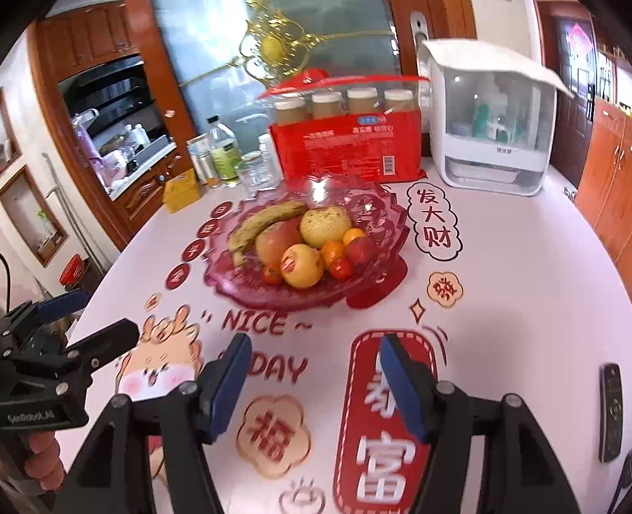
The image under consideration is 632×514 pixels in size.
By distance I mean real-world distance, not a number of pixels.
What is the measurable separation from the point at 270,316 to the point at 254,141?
51.6 cm

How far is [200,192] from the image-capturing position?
646 mm

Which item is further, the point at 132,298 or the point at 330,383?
the point at 132,298

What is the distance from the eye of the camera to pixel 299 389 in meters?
0.241

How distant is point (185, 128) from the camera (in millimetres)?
625

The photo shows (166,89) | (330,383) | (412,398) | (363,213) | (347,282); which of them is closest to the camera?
(412,398)

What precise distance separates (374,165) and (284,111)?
20.1 centimetres

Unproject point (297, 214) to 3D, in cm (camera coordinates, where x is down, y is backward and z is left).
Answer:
(-6.8, -39.7, 2.9)

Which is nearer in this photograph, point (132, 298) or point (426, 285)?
point (426, 285)

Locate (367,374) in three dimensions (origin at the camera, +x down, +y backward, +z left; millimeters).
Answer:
(122, -240, -54)

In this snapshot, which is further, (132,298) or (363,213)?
(132,298)

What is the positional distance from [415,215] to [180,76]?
742 mm

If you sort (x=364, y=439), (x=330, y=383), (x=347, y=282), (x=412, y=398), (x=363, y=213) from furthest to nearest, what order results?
(x=363, y=213)
(x=347, y=282)
(x=330, y=383)
(x=364, y=439)
(x=412, y=398)

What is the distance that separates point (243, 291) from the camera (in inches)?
11.34

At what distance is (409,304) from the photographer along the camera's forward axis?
0.289 m

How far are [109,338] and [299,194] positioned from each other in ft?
1.228

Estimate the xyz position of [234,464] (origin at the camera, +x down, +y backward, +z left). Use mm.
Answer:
(214, -186, 85)

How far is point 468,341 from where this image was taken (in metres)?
0.236

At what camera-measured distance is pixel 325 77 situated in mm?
390

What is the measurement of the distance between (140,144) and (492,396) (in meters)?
2.032

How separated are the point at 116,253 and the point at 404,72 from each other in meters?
1.657

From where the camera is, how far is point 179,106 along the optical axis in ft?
1.886

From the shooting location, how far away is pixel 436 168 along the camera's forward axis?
513mm
